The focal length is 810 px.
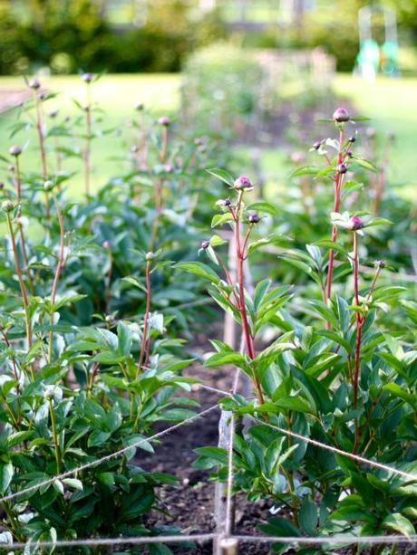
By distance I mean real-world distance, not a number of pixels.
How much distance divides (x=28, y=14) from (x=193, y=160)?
15.6 meters

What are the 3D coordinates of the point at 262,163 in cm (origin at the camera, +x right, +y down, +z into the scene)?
(49, -105, 741)

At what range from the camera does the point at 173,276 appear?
2.82 m

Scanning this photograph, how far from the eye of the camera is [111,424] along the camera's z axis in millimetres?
1623

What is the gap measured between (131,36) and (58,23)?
160 centimetres

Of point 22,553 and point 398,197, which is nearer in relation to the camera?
point 22,553

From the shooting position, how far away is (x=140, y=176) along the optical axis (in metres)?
3.18

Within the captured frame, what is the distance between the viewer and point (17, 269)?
1.88m

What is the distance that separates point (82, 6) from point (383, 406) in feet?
57.6

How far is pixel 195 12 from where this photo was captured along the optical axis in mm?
19094

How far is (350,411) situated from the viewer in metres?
1.57

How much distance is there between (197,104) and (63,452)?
20.3 feet

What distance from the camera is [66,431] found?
1.62 metres

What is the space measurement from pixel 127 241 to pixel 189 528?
3.84ft

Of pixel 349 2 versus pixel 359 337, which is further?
pixel 349 2

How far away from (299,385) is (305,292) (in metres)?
1.63

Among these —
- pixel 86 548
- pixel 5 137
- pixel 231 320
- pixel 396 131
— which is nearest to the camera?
pixel 86 548

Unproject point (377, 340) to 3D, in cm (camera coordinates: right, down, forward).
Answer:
(35, 13, 165)

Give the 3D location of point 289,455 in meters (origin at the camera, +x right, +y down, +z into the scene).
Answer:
(0.16, 0.35, 1.59)

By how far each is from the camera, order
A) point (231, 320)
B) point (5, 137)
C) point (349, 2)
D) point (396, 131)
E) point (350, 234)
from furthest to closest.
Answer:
point (349, 2)
point (396, 131)
point (5, 137)
point (350, 234)
point (231, 320)

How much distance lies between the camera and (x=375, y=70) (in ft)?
55.8

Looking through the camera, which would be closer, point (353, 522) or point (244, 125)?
point (353, 522)

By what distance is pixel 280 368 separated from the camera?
5.55 ft
